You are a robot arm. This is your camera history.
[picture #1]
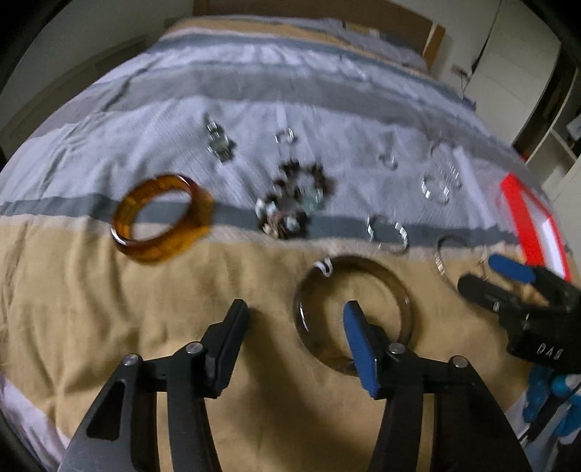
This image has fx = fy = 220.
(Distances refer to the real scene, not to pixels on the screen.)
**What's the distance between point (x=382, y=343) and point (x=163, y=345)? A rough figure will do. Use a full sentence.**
The straight-line distance between point (x=382, y=343) and point (x=163, y=345) is 11 cm.

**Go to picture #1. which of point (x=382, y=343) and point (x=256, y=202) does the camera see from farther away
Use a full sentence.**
As for point (x=382, y=343) and point (x=256, y=202), the farther away is point (x=256, y=202).

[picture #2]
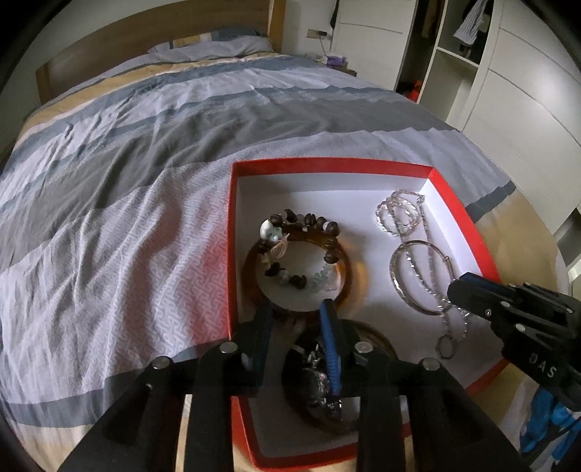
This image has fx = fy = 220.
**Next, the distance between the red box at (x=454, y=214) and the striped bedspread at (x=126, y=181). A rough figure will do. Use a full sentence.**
Measured in 3D, the distance from the red box at (x=454, y=214) to the striped bedspread at (x=126, y=181) is 35 cm.

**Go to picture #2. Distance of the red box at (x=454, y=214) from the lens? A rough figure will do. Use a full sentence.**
From where the picture was taken, the red box at (x=454, y=214) is about 18 cm away.

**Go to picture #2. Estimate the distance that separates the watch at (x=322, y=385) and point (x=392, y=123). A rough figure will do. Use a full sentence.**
In the real scene, the watch at (x=322, y=385) and point (x=392, y=123) are separated by 42 cm, point to point.

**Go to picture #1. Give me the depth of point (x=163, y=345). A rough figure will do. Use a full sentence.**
The distance between the lens and point (x=163, y=345) is 10 cm.

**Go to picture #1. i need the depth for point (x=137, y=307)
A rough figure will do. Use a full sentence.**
The camera is separated from point (x=137, y=307) by 11 cm.

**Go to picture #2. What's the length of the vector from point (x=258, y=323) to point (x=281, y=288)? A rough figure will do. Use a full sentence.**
The actual distance between point (x=258, y=323) and point (x=281, y=288) is close to 6 cm.

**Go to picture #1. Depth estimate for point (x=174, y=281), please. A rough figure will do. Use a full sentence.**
The camera is separated from point (x=174, y=281) by 12 cm.

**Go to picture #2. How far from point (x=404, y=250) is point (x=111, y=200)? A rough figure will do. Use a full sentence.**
The 3D distance between point (x=111, y=200) and point (x=404, y=250) comes to 30 cm.

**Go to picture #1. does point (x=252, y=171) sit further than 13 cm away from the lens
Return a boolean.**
true

